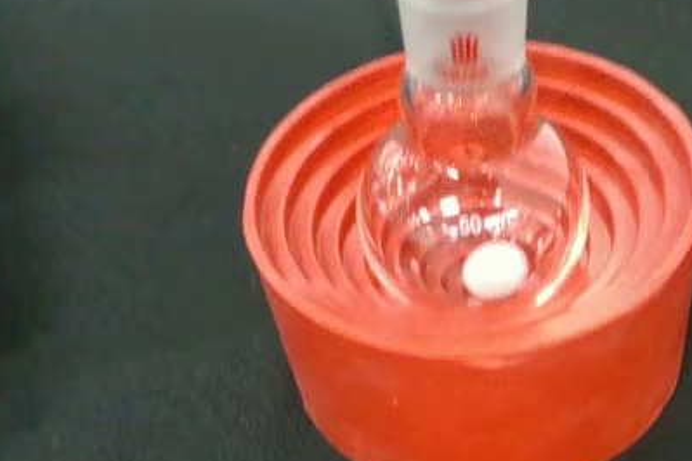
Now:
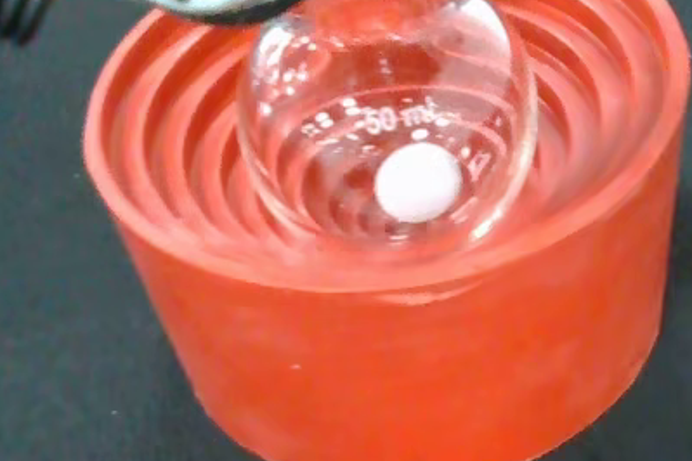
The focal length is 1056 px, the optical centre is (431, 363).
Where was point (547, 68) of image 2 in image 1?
[597, 170]
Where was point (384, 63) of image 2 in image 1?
[477, 176]
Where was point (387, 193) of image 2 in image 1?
[471, 277]
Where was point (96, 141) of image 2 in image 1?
[252, 222]
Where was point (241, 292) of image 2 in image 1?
[364, 346]
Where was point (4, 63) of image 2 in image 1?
[145, 112]
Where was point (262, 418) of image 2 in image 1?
[364, 434]
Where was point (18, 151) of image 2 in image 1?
[160, 192]
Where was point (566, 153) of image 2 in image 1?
[610, 241]
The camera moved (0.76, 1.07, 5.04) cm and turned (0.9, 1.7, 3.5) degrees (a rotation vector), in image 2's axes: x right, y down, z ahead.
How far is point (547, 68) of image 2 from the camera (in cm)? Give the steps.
In image 1: (597, 170)
Lens distortion: small
With the camera's turn undone = (597, 170) rotated by (-0.9, -1.7, -3.5) degrees = (553, 179)
Parallax in y = 179 - 68 = 111 px
Pixels from centre = 179 - 363 = -184 px
Depth = (focal length * move down - pixels from centre * move ahead) / parallax = (1056 * 1.07 - (-184) * 5.04) / 111 = (1129.92 - (-927.36)) / 111 = 2057.28 / 111 = 18.5 cm
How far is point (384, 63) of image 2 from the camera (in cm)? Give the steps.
In image 1: (477, 176)
Lens distortion: small
With the camera's turn undone = (477, 176) rotated by (-0.9, -1.7, -3.5) degrees = (435, 192)
Parallax in y = 192 - 63 = 129 px
Pixels from centre = 192 - 363 = -171 px
Depth = (focal length * move down - pixels from centre * move ahead) / parallax = (1056 * 1.07 - (-171) * 5.04) / 129 = (1129.92 - (-861.84)) / 129 = 1991.76 / 129 = 15.4 cm
